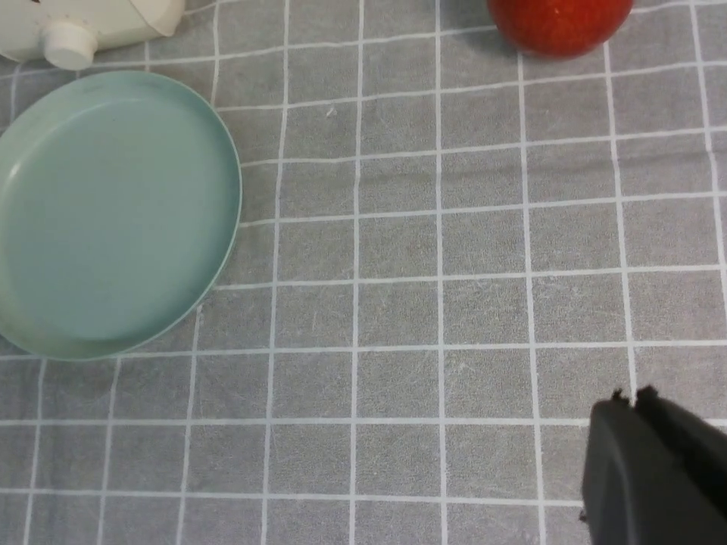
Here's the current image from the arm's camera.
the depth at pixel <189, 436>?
0.385 meters
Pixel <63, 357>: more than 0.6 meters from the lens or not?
No
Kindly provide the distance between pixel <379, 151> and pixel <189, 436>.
0.197 meters
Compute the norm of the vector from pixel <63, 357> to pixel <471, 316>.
0.235 meters
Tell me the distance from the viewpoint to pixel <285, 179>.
0.416 meters
